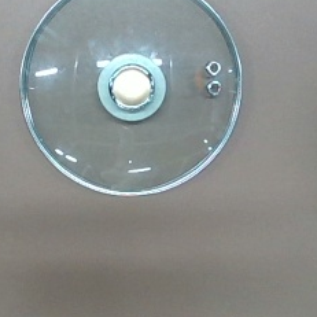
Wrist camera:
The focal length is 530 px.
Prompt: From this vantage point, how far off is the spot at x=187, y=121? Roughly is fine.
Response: It's 0.59 meters away.

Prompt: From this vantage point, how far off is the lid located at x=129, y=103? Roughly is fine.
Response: It's 0.54 meters away.

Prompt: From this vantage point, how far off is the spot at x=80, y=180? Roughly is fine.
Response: It's 0.59 meters away.

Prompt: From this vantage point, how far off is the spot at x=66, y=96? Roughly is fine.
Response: It's 0.57 meters away.

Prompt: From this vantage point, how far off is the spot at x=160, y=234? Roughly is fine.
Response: It's 0.60 meters away.

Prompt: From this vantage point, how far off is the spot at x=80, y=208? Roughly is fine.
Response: It's 0.59 meters away.

